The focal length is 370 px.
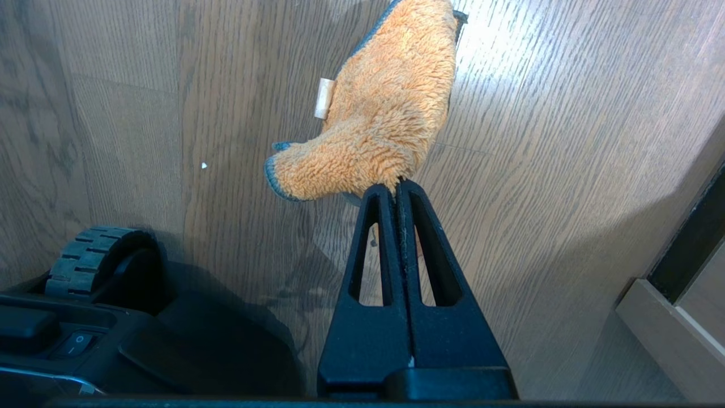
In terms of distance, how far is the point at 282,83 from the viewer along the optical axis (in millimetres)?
414

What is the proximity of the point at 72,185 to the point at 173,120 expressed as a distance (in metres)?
0.184

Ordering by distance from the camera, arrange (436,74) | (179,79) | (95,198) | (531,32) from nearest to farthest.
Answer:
(436,74)
(531,32)
(179,79)
(95,198)

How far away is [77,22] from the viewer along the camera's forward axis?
402 mm

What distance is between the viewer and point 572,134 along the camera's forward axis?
1.365 feet

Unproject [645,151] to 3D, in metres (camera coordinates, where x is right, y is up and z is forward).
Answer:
(0.340, 0.061, 0.419)

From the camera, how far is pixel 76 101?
439 mm

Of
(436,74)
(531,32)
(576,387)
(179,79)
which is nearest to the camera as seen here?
(436,74)

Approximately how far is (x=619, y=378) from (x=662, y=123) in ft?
1.325

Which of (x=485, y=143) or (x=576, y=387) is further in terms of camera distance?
(x=576, y=387)

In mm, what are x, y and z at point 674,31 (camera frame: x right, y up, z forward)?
(331, 179, 370)

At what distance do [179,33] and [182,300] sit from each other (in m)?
0.325

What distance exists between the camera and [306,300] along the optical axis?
53.5cm

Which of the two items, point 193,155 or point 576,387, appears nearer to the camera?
point 193,155

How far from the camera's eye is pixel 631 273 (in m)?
0.482

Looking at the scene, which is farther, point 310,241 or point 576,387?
point 576,387

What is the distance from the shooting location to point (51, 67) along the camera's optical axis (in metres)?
0.424

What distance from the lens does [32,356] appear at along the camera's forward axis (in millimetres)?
291

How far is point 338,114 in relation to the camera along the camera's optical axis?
0.545 ft

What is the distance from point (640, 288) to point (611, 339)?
11.2 cm

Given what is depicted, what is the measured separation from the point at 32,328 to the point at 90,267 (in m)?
0.105

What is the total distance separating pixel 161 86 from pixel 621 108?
20.87 inches

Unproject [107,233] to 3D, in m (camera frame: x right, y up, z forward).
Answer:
(-0.303, -0.037, 0.436)
